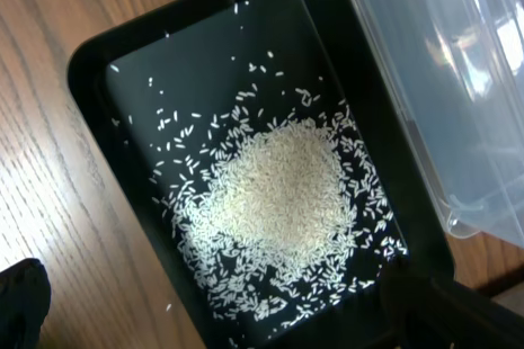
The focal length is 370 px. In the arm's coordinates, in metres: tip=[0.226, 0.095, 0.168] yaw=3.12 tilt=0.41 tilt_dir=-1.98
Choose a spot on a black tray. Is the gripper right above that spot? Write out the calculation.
Black tray: at (311, 33)
Going straight down, the gripper lands at: (172, 175)
Error right in the picture: about 0.103 m
Error up in the picture: about 0.105 m
Picture right, in the arm's axes = (cos(yaw), sin(yaw)) = (cos(3.12), sin(3.12)) = (-1.000, 0.022)
Picture up, in the arm's axes = (-sin(yaw), cos(yaw)) = (-0.022, -1.000)
Move = error right * picture right + error up * picture up = 0.103 * (-1.000, 0.022) + 0.105 * (-0.022, -1.000) = (-0.105, -0.103) m
New position = tip + move = (0.226, 0.095) + (-0.105, -0.103) = (0.121, -0.008) m
Distance to move = sqrt((-0.105)^2 + (-0.103)^2) = 0.147 m
Lined up (within 0.02 m)? 0.147 >= 0.02, so no
